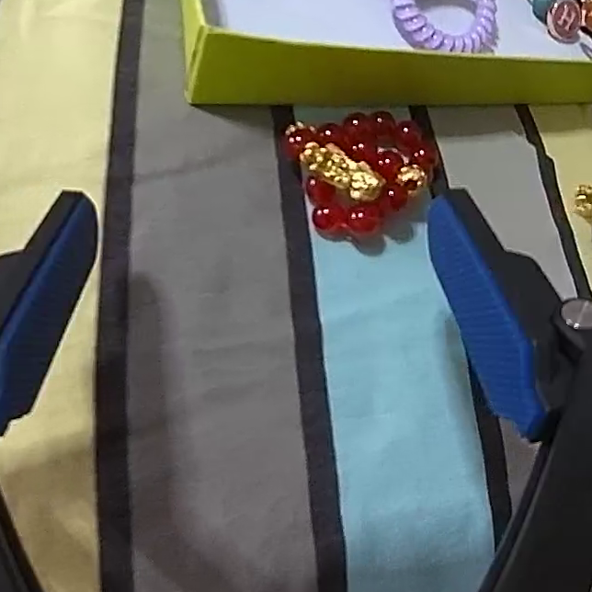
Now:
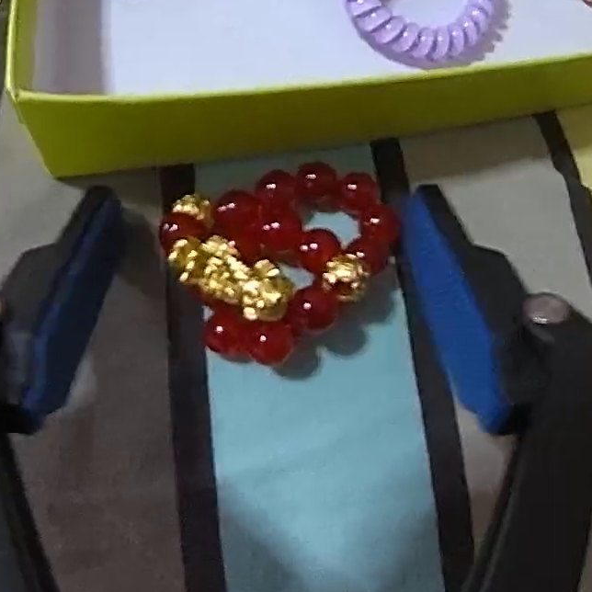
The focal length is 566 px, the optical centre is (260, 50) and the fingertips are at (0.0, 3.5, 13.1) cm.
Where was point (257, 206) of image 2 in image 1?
[345, 133]
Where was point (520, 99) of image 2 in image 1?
[506, 92]
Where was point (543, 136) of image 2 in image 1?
[520, 119]
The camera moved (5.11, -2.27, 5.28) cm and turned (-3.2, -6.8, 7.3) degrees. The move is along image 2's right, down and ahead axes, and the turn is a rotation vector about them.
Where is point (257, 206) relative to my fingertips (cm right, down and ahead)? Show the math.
In image 1: (345, 133)
Lens distortion: small
With the camera's turn undone = (345, 133) rotated by (3.2, 6.8, -7.3) degrees = (423, 87)
Disparity in x = 423 - 257 = 166 px
Pixels from centre = 423 - 260 = 163 px
Depth = (focal length * move right - pixels from centre * move ahead) / disparity = (566 * 5.11 - 163 * 5.28) / 166 = (2892.26 - 860.64) / 166 = 2031.62 / 166 = 12.2 cm
Right of the camera = (x - centre x) * depth / focal length = (257 - 260) * 12.2 / 566 = -0.1 cm
Down from the camera = (y - centre y) * depth / focal length = (206 - 50) * 12.2 / 566 = 3.4 cm
Offset = (right, down, depth) - fingertips = (-0.1, 3.4, 12.2) - (0.0, 3.5, 13.1) = (-0.1, -0.1, -0.9) cm
Between the fingers? yes
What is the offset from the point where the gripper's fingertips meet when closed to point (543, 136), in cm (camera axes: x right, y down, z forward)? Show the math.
In image 1: (520, 119)
Lens distortion: large, but it mostly cancels out here
With the camera's turn undone = (520, 119) rotated by (3.2, 6.8, -7.3) degrees = (610, 51)
Disparity in y = 51 - 136 = -85 px
Pixels from centre = 51 - 50 = 1 px
Depth = (focal length * move down - pixels from centre * move ahead) / disparity = (566 * (-2.27) - 1 * 5.28) / (-85) = (-1284.82 - 5.28) / (-85) = -1290.1 / (-85) = 15.2 cm
Right of the camera: about 8.4 cm
Down from the camera: about 2.6 cm
Offset = (right, down, depth) - fingertips = (8.4, 2.6, 15.2) - (0.0, 3.5, 13.1) = (8.4, -0.9, 2.1) cm
Between the fingers? no
